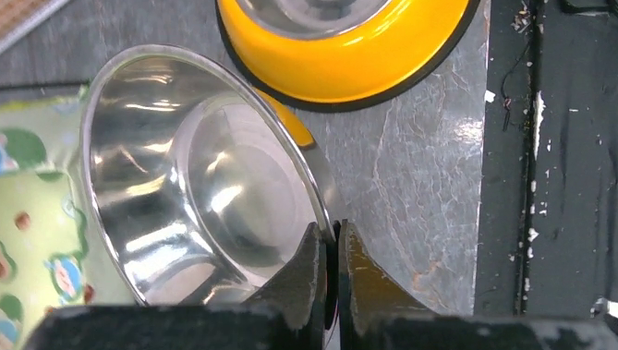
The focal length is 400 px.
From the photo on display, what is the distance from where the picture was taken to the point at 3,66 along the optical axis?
433mm

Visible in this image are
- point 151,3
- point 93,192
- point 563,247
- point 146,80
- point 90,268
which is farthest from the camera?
point 151,3

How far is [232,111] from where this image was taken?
17.3 centimetres

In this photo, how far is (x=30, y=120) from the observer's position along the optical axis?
0.303m

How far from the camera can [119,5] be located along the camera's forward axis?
38.4 cm

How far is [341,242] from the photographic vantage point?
118 millimetres

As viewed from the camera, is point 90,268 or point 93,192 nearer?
point 93,192

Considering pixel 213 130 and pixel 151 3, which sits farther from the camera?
pixel 151 3

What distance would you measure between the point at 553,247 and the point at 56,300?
40.9cm

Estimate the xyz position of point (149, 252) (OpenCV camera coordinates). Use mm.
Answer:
(-77, 38, 199)

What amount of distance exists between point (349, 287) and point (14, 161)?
30.6 cm

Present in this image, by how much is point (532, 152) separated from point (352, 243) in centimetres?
19.6

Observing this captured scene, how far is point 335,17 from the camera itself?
0.304 m

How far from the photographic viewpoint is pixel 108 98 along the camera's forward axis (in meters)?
0.173

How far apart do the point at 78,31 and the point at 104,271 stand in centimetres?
23.4

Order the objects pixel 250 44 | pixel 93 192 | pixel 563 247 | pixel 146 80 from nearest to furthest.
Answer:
pixel 146 80 → pixel 93 192 → pixel 563 247 → pixel 250 44

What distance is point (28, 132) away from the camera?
11.92 inches

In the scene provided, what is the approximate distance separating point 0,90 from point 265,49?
12.68 inches

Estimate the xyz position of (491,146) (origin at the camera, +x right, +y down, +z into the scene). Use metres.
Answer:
(0.126, -0.020, 0.266)

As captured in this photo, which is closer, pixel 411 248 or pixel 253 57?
pixel 411 248

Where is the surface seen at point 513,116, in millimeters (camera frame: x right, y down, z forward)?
(140, -40, 264)

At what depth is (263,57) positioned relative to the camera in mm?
292

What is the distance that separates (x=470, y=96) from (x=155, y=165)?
0.674 feet
